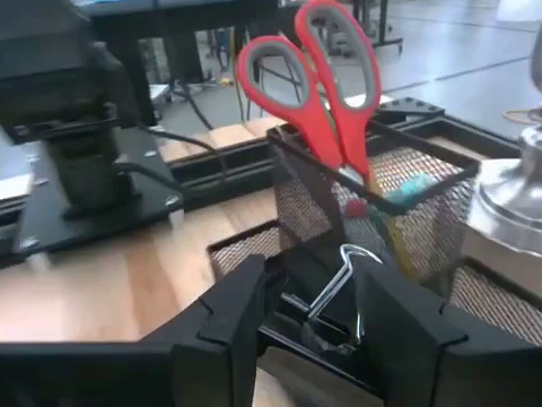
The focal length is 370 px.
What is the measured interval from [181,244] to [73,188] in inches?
3.77

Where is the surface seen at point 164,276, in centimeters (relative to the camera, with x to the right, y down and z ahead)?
(-7.7, 5.3, 26.5)

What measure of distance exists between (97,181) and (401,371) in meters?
0.279

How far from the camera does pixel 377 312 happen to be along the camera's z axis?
0.085m

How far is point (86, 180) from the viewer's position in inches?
11.37

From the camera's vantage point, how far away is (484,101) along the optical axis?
9.450ft

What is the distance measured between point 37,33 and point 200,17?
52.4 cm

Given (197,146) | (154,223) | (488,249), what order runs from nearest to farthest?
(488,249) < (154,223) < (197,146)

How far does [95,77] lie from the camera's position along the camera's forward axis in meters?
0.238

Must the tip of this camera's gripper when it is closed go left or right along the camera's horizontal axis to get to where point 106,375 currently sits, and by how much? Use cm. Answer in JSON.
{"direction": "left", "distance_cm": 2.8}

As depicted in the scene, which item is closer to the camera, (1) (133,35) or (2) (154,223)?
(2) (154,223)

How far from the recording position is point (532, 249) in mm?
210

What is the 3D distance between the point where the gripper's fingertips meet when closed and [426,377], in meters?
0.049

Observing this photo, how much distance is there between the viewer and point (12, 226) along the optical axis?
296 mm

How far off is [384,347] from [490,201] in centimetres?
20.5

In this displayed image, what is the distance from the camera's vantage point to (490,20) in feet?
14.755

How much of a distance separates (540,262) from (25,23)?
13.16 inches

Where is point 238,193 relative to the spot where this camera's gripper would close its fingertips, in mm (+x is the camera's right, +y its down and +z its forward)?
(-42, -28, 238)

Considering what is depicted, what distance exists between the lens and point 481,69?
356.6cm

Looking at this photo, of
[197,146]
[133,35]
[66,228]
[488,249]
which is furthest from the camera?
[133,35]

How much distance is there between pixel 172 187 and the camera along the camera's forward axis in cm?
31.7

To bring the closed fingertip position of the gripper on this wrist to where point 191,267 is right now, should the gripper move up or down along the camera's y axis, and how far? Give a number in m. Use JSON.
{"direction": "down", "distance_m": 0.028}

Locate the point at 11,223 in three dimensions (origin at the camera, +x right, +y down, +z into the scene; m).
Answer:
(-0.228, 0.017, 0.321)

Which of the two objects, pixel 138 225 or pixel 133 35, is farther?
pixel 133 35

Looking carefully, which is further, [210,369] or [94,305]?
[94,305]

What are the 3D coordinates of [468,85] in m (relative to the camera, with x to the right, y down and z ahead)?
(1.749, -1.046, 3.202)

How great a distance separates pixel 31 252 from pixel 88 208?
0.053 meters
